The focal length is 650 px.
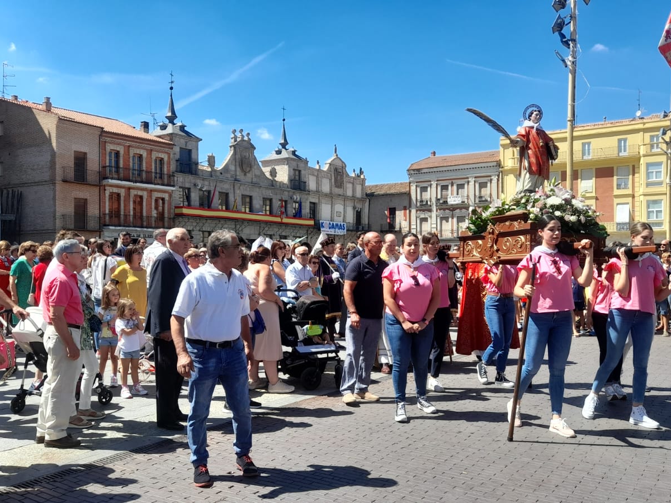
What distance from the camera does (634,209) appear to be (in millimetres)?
49370

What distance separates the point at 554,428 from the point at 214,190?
157 ft

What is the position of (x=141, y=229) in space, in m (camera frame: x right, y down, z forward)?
(-13.74, -1.52, 46.00)

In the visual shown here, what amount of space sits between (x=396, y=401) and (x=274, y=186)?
5221 centimetres

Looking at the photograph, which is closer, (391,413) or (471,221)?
(391,413)

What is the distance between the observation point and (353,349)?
7562mm

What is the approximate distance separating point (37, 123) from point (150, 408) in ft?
133

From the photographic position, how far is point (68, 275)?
5.76 metres

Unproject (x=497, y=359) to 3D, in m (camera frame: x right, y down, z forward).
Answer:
(2.16, 1.44, 8.65)

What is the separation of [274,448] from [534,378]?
451 cm

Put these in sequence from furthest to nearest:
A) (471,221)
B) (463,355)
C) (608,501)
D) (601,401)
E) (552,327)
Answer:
1. (463,355)
2. (471,221)
3. (601,401)
4. (552,327)
5. (608,501)

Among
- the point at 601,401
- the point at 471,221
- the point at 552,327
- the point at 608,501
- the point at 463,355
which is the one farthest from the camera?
the point at 463,355

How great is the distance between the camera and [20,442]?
229 inches

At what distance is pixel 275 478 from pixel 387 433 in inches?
62.4

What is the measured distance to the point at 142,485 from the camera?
15.7 feet

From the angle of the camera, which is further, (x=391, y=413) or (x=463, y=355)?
(x=463, y=355)

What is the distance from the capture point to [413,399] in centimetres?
774

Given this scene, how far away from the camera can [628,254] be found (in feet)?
20.9

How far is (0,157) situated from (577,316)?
40812 mm

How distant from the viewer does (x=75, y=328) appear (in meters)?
6.05

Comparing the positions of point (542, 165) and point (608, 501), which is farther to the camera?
point (542, 165)

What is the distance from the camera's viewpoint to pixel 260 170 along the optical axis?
56.9 metres

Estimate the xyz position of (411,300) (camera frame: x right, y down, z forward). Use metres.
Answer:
(0.80, 0.51, 6.79)
